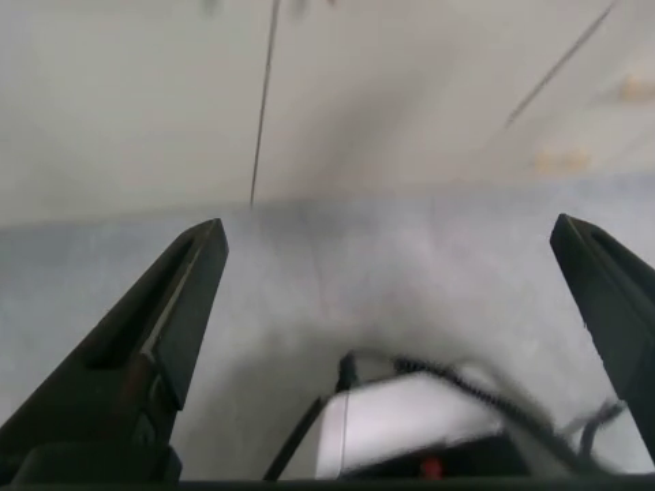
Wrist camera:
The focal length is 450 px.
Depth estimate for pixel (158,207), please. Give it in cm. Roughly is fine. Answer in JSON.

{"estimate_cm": 69}

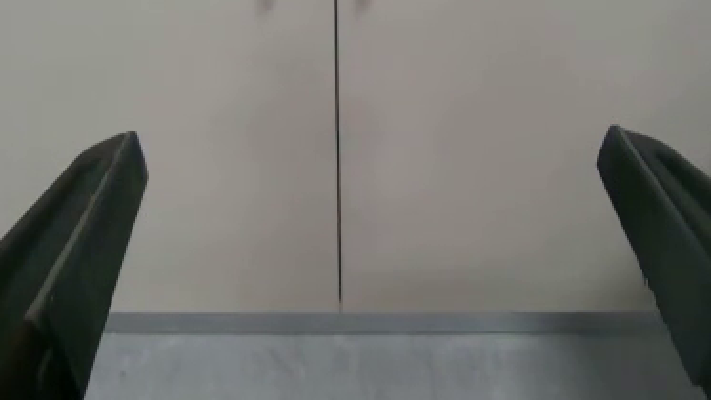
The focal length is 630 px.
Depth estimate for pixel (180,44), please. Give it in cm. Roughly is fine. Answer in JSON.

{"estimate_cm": 52}

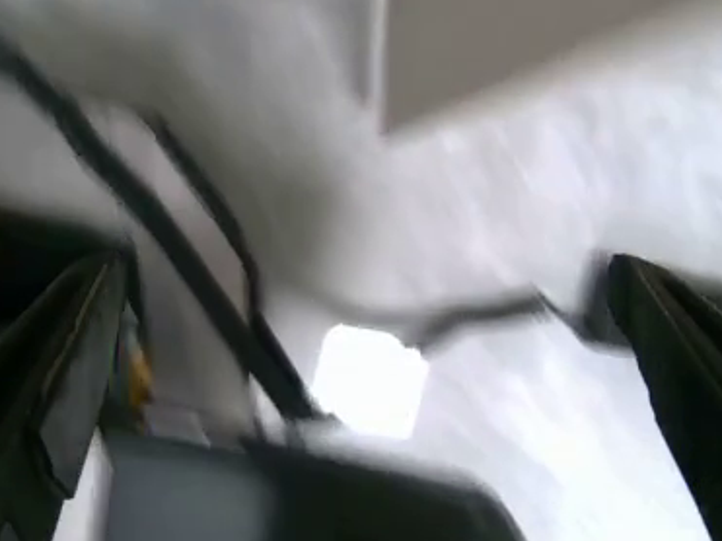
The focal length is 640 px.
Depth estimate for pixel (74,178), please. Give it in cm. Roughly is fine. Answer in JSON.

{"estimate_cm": 49}

